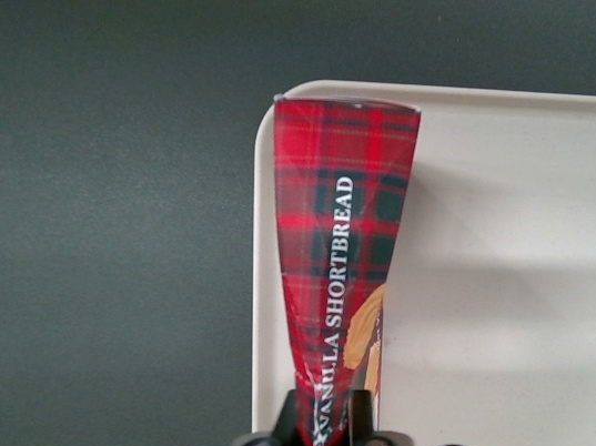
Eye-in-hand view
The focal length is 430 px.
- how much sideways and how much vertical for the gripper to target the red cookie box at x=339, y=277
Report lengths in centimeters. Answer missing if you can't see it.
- The horizontal and vertical correction to target the red cookie box at x=339, y=277 is 0.7 cm right and 5.8 cm up.
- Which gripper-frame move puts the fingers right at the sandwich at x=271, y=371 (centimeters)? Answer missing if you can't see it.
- missing
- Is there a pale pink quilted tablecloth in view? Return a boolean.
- false
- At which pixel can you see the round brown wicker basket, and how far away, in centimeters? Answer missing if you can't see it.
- missing
